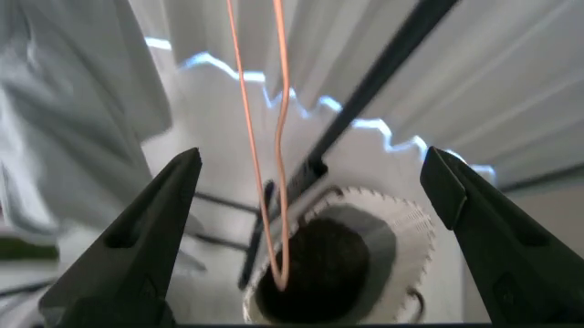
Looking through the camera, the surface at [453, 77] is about 38.1 inches away.
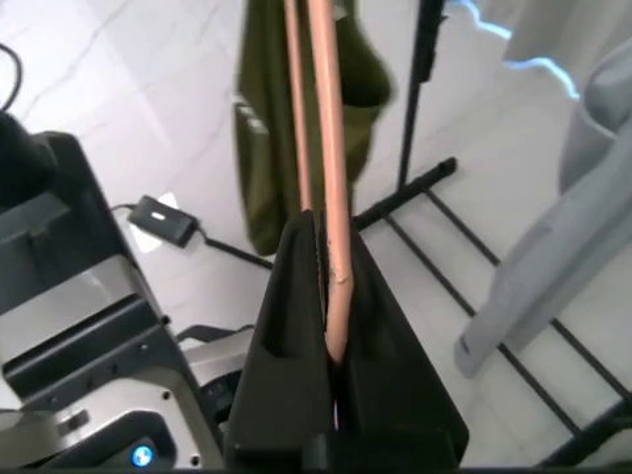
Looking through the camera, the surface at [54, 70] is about 66.7 inches away.
